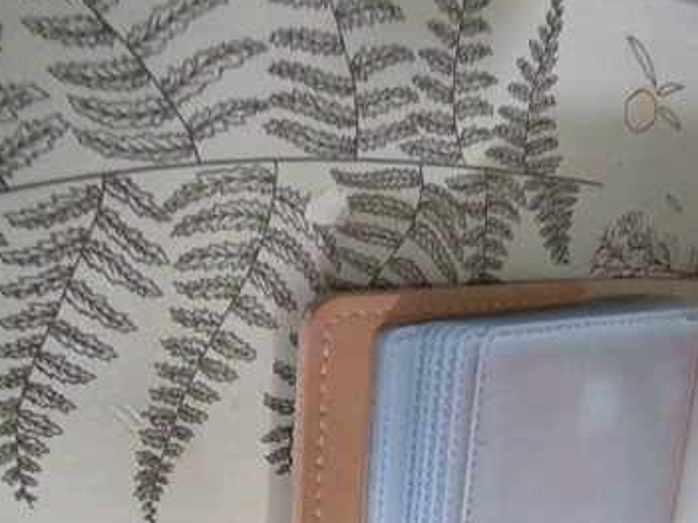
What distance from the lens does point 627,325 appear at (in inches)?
5.28

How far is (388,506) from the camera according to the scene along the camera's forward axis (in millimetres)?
123

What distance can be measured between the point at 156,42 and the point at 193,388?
0.158 ft

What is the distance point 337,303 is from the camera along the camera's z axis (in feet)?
0.379

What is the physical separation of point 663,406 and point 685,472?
0.024m

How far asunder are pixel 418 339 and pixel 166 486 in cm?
4.4

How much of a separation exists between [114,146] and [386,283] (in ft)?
0.155

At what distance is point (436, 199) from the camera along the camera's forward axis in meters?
0.130

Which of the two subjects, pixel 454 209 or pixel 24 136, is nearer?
pixel 24 136

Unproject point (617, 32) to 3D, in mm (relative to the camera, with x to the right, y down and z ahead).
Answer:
(49, -41, 143)

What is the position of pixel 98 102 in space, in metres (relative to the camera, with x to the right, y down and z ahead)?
(-0.032, -0.020, 0.103)

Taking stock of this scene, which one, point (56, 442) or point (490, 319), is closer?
point (56, 442)

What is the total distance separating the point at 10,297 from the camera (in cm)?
10.1

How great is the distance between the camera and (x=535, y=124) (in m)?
0.137

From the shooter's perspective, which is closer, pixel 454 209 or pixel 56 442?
pixel 56 442

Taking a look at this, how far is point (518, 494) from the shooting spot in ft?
0.421

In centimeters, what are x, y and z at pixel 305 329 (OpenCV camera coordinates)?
(-0.6, 1.0, 11.6)

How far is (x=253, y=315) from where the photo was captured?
117mm

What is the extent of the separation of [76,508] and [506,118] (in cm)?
9.2

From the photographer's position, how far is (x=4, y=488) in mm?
103
